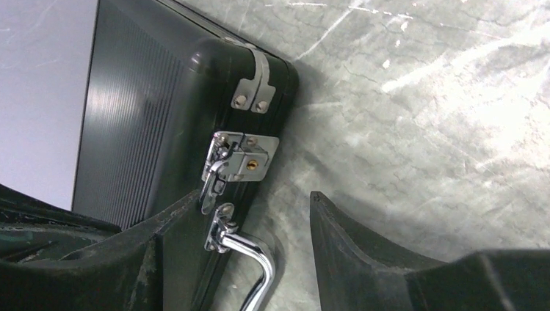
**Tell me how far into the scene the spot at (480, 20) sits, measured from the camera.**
4.4 inches

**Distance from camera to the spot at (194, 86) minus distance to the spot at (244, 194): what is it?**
-1.9 inches

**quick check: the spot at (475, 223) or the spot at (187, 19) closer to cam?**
the spot at (475, 223)

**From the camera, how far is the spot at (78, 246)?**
7.1 inches

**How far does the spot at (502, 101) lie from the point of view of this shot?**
4.2 inches

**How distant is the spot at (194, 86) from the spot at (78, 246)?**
4.8 inches

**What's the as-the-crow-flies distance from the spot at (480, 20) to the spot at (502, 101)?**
1.2 inches

